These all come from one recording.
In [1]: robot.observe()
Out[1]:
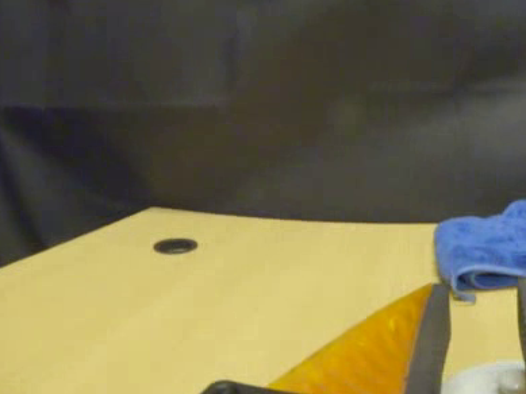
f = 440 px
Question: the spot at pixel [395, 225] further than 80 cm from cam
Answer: No.

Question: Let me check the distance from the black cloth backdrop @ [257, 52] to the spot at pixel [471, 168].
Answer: Looks like 34.7 cm.

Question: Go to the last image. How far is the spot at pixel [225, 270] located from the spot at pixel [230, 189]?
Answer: Just about 21.1 cm.

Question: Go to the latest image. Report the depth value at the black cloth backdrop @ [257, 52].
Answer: 58.2 cm or so.

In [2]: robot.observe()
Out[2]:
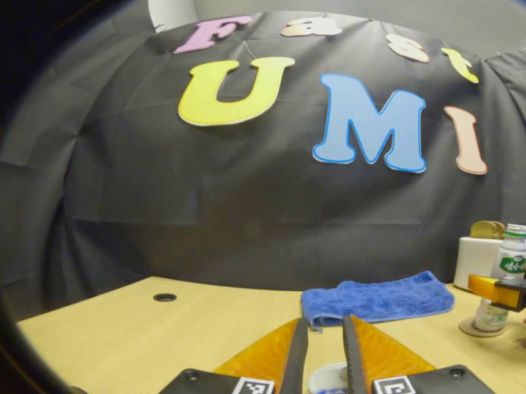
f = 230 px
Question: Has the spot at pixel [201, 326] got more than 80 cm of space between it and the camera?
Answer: No.

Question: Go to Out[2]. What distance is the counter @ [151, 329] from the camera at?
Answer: That's 29.5 cm.

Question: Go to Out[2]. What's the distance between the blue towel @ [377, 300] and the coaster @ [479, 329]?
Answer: 22.4 cm

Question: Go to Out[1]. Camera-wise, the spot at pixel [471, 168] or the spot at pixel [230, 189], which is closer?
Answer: The spot at pixel [471, 168] is closer.

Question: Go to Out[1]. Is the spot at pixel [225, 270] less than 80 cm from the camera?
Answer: Yes.

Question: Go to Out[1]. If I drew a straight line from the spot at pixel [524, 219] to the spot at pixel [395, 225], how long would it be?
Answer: Straight line: 19.2 cm.

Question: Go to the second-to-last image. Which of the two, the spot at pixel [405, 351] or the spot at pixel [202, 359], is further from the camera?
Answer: The spot at pixel [202, 359].

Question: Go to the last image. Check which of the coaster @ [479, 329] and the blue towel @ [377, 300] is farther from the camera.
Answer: It's the blue towel.

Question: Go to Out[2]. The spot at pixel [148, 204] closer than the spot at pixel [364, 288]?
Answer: No.

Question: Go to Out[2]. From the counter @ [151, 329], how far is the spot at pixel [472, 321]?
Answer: About 58.0 cm.

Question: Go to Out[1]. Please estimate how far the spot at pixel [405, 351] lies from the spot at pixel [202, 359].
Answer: Approximately 25.1 cm.

